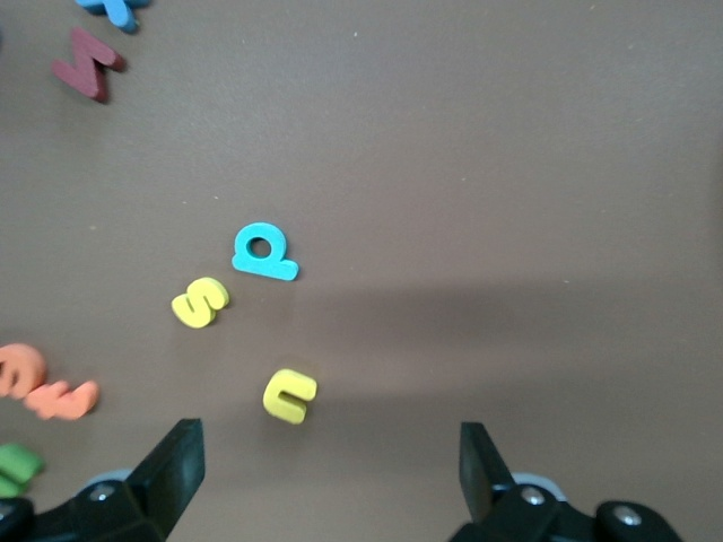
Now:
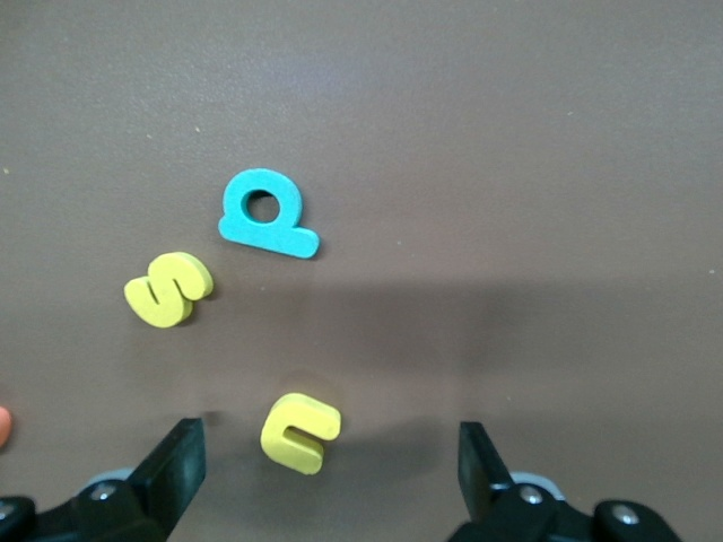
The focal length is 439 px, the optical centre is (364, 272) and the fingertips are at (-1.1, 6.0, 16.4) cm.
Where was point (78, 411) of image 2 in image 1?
[141, 384]
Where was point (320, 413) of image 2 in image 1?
[303, 381]
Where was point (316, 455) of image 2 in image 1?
[301, 410]
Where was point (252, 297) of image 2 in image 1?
[255, 306]
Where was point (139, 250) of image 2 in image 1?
[180, 276]
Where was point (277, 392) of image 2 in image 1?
[273, 368]
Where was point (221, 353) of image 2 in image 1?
[236, 344]
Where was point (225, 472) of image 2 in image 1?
[240, 423]
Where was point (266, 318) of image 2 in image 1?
[264, 320]
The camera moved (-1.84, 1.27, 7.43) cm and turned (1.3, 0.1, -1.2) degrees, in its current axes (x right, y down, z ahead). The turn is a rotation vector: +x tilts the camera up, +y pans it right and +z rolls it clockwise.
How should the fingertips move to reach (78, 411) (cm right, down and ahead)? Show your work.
Match in image 1: (141, 384)
Lens distortion: small
Corrected for the turn = (141, 384) rotated by (-1.3, -0.1, 1.2) degrees = (136, 390)
Disparity in x = 136 - 78 = 58 px
Pixels from centre = 136 - 364 = -228 px
Depth = (focal length · move right - pixels from centre · move ahead) / disparity = (439 · (-1.84) - (-228) · 7.43) / 58 = (-807.76 - (-1694.04)) / 58 = 886.28 / 58 = 15.3 cm
Right of the camera = (x - centre x) · depth / focal length = (78 - 364) · 15.3 / 439 = -10.0 cm
Down from the camera = (y - centre y) · depth / focal length = (411 - 272) · 15.3 / 439 = 4.8 cm
From the fingertips = (right, down, depth) - fingertips = (-10.0, 4.8, 15.3) - (-1.1, 6.0, 16.4) = (-8.9, -1.2, -1.1) cm
Between the fingers? no
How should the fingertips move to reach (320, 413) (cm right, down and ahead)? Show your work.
Match in image 1: (303, 381)
Lens distortion: small
Corrected for the turn = (303, 381) rotated by (-1.3, -0.1, 1.2) degrees = (299, 390)
Disparity in y = 390 - 413 = -23 px
Pixels from centre = 390 - 272 = 118 px
Depth = (focal length · move down - pixels from centre · move ahead) / disparity = (439 · 1.27 - 118 · 7.43) / (-23) = (557.53 - 876.74) / (-23) = -319.21 / (-23) = 13.9 cm
Right of the camera = (x - centre x) · depth / focal length = (320 - 364) · 13.9 / 439 = -1.4 cm
Down from the camera = (y - centre y) · depth / focal length = (413 - 272) · 13.9 / 439 = 4.5 cm
From the fingertips = (right, down, depth) - fingertips = (-1.4, 4.5, 13.9) - (-1.1, 6.0, 16.4) = (-0.3, -1.5, -2.5) cm
Between the fingers? maybe
